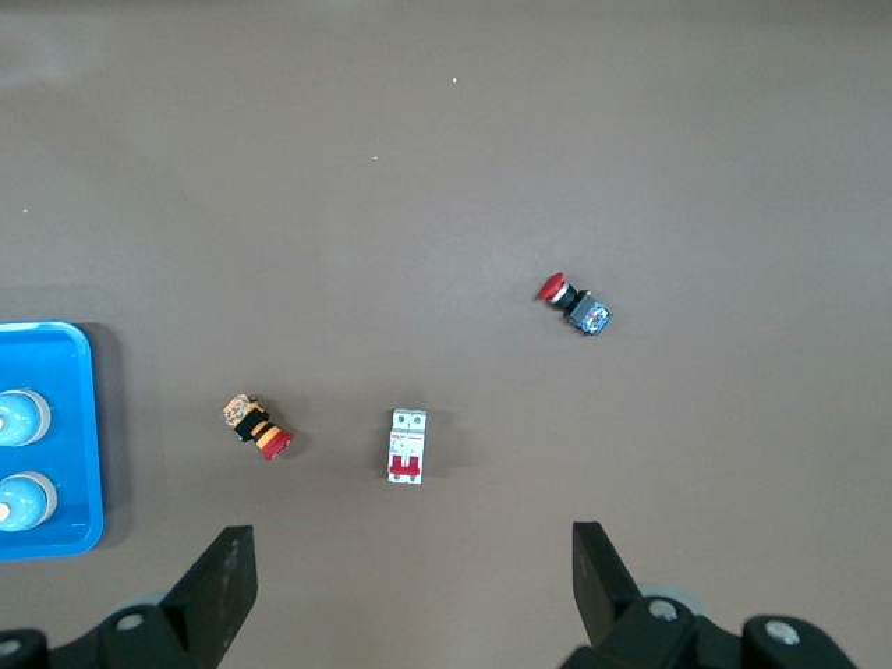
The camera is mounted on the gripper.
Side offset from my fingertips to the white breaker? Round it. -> 3 centimeters to the left, roughly.
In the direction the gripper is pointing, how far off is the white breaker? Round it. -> The white breaker is 42 centimeters ahead.
